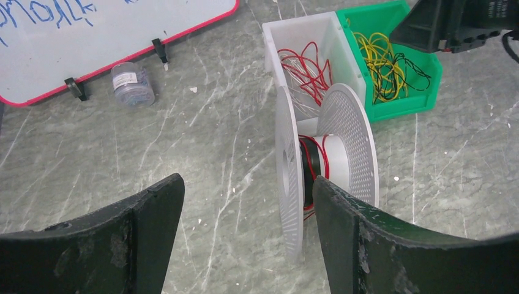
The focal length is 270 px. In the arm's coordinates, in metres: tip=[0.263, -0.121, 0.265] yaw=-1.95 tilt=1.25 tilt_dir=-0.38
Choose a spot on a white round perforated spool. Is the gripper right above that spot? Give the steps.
White round perforated spool: at (343, 122)
Where the gripper would land: (250, 223)
Offset right in the picture ≈ 0.094 m
Offset up in the picture ≈ 0.086 m
Picture right, in the arm's axes = (cos(yaw), sin(yaw)) = (cos(-1.95), sin(-1.95)) = (-0.370, -0.929)
Picture up, in the arm's axes = (-sin(yaw), cos(yaw)) = (0.929, -0.370)
Move = offset right × picture right + offset up × picture up = 0.094 × (-0.370, -0.929) + 0.086 × (0.929, -0.370) = (0.045, -0.119) m
New position = tip + move = (0.263, -0.121) + (0.045, -0.119) = (0.308, -0.240) m
Distance to move = √(0.045² + (-0.119)²) = 0.127 m
Lined up (within 0.02 m)? 0.127 ≥ 0.02, so no
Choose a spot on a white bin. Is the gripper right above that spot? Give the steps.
White bin: at (289, 33)
Where the gripper would land: (250, 223)
Offset right in the picture ≈ 0.056 m
Offset up in the picture ≈ 0.288 m
Picture right, in the arm's axes = (cos(yaw), sin(yaw)) = (cos(-1.95), sin(-1.95)) = (-0.370, -0.929)
Picture up, in the arm's axes = (-sin(yaw), cos(yaw)) = (0.929, -0.370)
Move = offset right × picture right + offset up × picture up = 0.056 × (-0.370, -0.929) + 0.288 × (0.929, -0.370) = (0.247, -0.159) m
New position = tip + move = (0.263, -0.121) + (0.247, -0.159) = (0.510, -0.280) m
Distance to move = √(0.247² + (-0.159)²) = 0.294 m
Lined up (within 0.02 m)? 0.294 ≥ 0.02, so no
